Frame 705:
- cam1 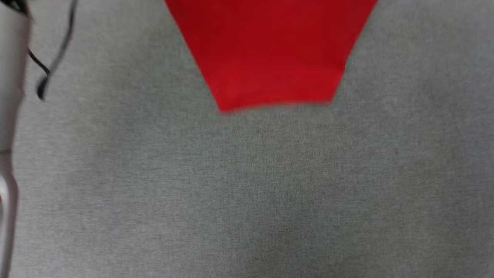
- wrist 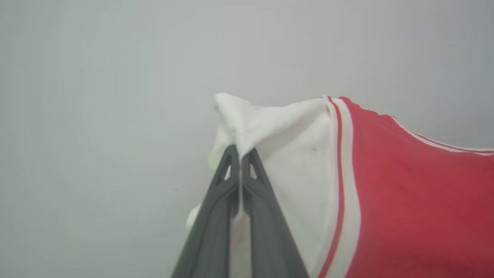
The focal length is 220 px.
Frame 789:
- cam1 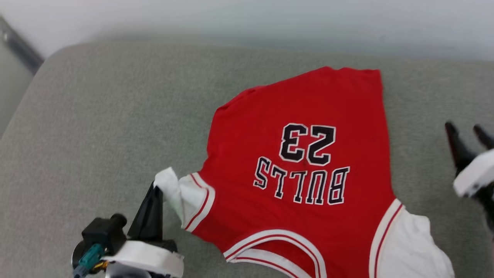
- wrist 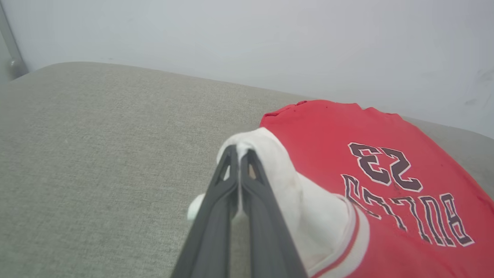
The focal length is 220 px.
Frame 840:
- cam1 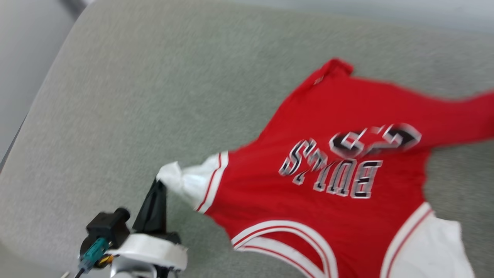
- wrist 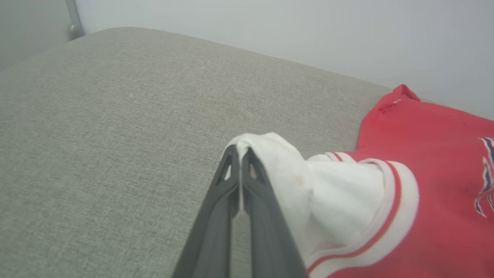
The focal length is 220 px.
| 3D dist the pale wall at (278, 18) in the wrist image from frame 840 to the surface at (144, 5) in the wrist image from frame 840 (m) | 0.370 |
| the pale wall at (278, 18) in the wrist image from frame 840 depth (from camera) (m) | 0.536 |
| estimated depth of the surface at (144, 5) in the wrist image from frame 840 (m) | 0.580 |
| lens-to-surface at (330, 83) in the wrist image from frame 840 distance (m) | 0.357 |
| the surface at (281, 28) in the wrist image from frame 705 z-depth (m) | 0.325 |
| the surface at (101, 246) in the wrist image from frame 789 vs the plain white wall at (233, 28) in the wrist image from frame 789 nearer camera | surface at (101, 246) in the wrist image from frame 789 |
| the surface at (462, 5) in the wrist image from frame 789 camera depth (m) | 0.496 |
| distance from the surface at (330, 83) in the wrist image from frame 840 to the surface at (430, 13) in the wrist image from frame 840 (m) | 0.362 |
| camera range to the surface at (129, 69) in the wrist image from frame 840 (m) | 0.279 |
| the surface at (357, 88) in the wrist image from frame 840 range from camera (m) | 0.364 |
